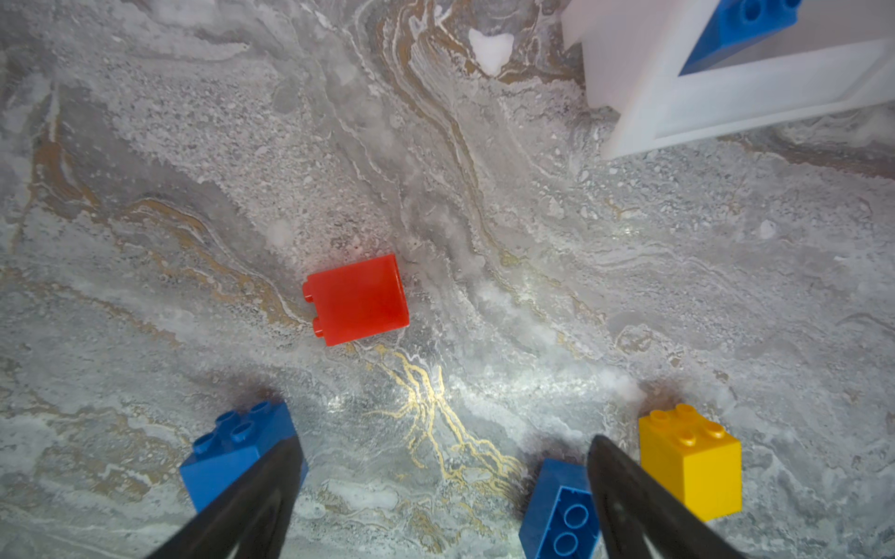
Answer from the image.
**You're trying to reach the upright yellow lego @ (x=690, y=465). Move left or right? Answer in a sentence.**
From the hand's current position, the upright yellow lego @ (x=690, y=465) is to the right.

**How distant is the upright blue lego @ (x=232, y=450) from the gripper fingertips? Answer in a sentence.**
The upright blue lego @ (x=232, y=450) sits 94 millimeters from the gripper's fingertips.

**How far is the fingertip position from the red lego @ (x=357, y=299)? Answer in a sentence.**
The separation between the fingertips and the red lego @ (x=357, y=299) measures 72 millimeters.

**Tell me the sideways distance I'd have to cover to line up with the tipped blue lego @ (x=557, y=508). Answer in a sentence.**
Laterally, the tipped blue lego @ (x=557, y=508) lies away from the gripper tips by 61 millimeters to the right.

